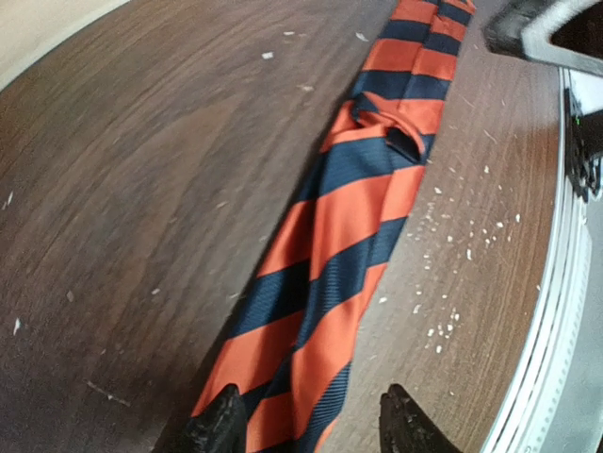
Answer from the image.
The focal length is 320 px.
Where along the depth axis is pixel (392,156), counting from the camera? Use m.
0.149 metres
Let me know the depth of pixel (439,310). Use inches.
6.5 inches
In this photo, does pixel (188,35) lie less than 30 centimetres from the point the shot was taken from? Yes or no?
Yes
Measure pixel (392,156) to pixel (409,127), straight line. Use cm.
1.7 centimetres
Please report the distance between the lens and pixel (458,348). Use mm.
172 millimetres
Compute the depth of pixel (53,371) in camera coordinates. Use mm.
85 millimetres
